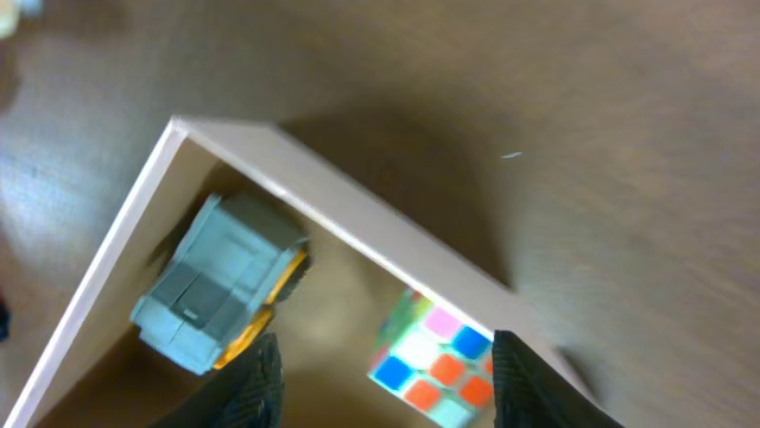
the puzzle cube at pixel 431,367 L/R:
Right
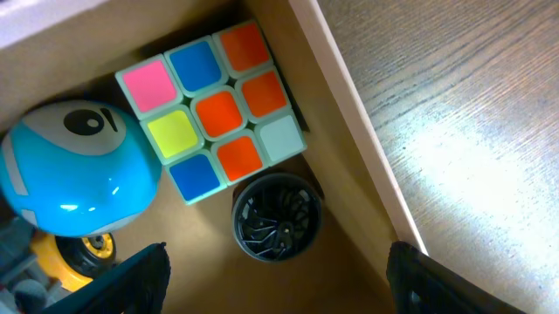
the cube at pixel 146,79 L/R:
Left
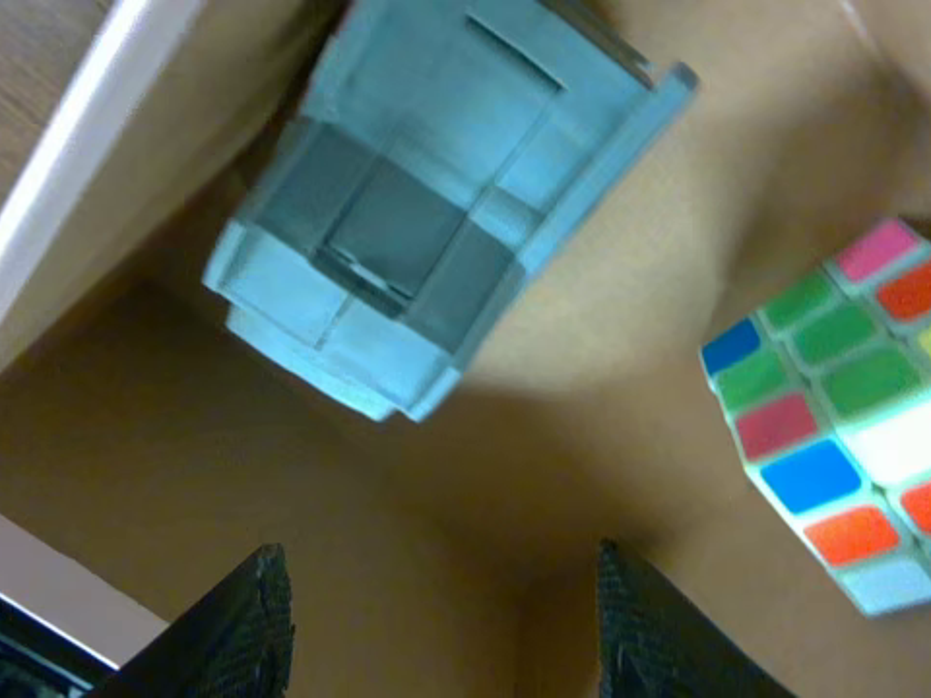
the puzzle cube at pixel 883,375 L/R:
Right
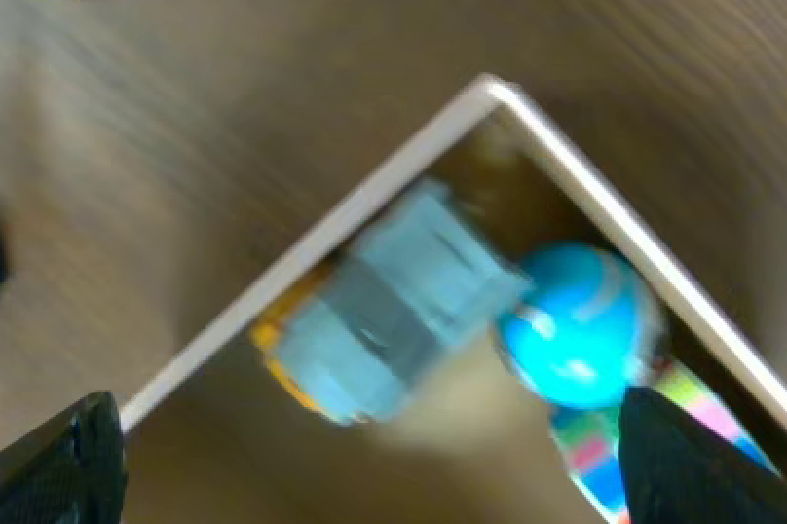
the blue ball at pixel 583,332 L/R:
Right
